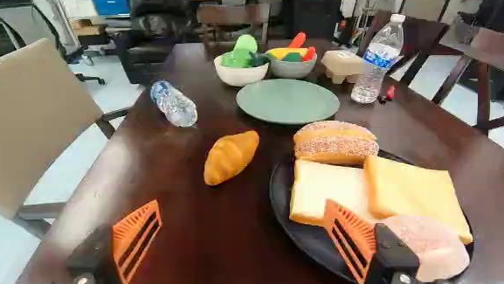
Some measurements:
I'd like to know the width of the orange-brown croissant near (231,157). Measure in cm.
6.6 cm

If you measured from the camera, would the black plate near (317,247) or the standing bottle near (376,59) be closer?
the black plate

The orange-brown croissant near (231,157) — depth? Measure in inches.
12.6 in

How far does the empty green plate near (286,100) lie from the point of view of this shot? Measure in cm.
53.3 cm

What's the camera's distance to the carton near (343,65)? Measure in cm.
60.4 cm

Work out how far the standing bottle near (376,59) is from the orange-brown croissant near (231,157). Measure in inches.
16.7 in

